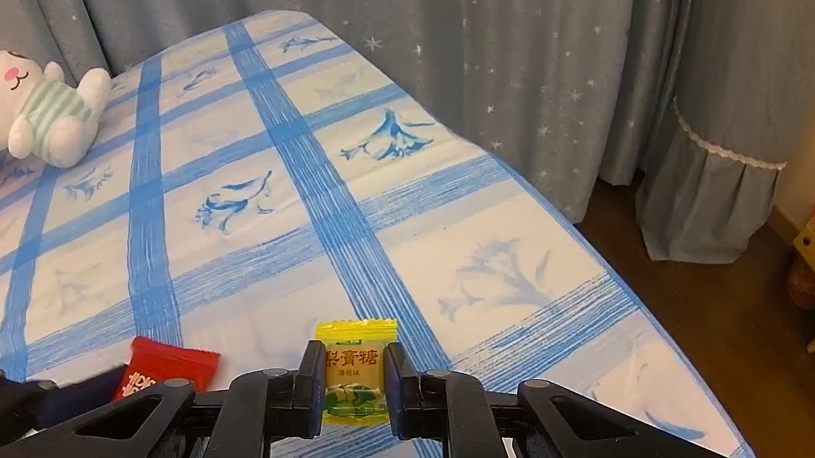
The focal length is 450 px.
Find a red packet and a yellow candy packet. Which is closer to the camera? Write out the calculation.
Red packet: at (155, 362), depth: about 19.3 cm
Yellow candy packet: at (353, 343), depth: about 14.2 cm
Compare the depths: 14.2 < 19.3
Answer: yellow candy packet
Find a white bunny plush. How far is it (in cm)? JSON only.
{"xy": [11, 104], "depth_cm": 30.6}
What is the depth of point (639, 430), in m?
0.064
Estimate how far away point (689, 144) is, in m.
0.869
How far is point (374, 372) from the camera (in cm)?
13.4
